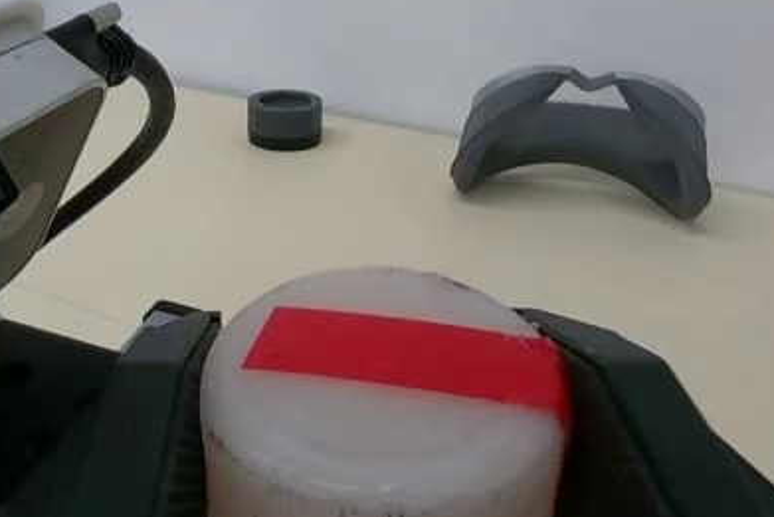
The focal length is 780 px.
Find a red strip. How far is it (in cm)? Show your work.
Location: (398, 351)
Edges: (263, 328), (566, 387)
Apparent size = √((566 - 263)² + (387 - 328)²) = 309 px
Physical size ≈ 3.2 cm
Distance = focal length × physical size / apparent size = 780 × 3.2 / 309 = 8.1 cm
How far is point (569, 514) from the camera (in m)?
0.077
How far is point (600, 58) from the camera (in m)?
0.583
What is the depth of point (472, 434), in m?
0.073
